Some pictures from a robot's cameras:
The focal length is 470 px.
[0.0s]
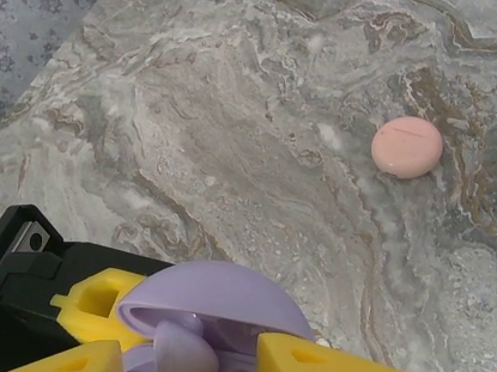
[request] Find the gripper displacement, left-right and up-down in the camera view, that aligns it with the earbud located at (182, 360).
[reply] left 0.1 centimeters, down 1.1 centimeters
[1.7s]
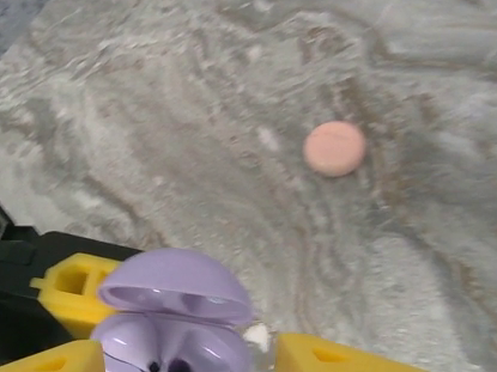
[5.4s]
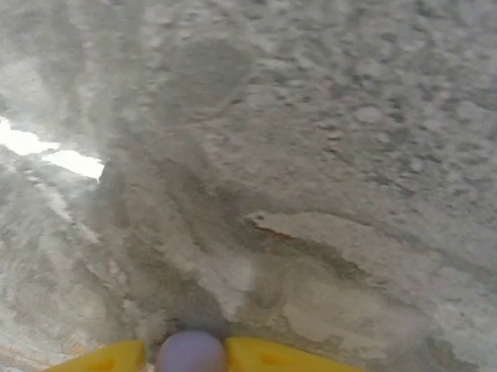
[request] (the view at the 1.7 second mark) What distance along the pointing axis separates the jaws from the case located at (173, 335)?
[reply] about 3.4 centimeters
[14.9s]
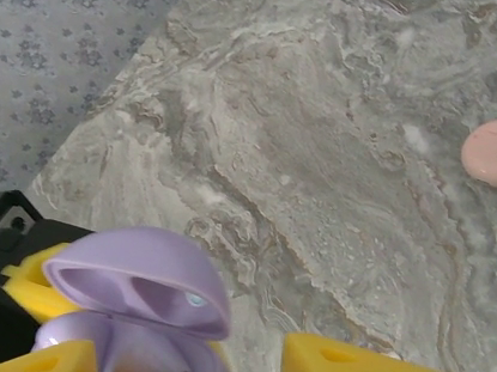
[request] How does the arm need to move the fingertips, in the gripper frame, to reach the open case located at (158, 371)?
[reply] left 0.6 centimeters, down 0.5 centimeters, forward 0.1 centimeters
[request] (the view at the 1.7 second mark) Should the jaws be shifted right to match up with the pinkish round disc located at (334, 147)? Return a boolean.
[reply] true
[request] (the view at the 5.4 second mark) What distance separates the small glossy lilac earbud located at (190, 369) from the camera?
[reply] about 8.4 centimeters
